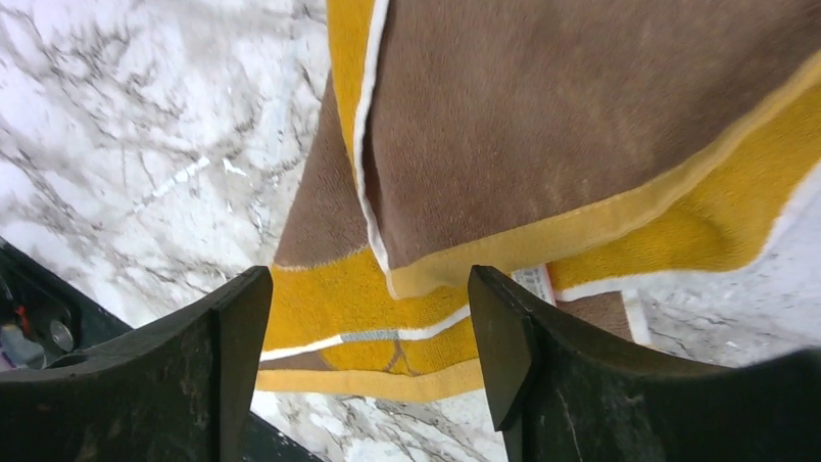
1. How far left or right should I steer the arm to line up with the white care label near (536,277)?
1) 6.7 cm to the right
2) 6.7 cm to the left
1
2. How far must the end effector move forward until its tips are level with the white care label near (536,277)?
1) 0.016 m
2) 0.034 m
1
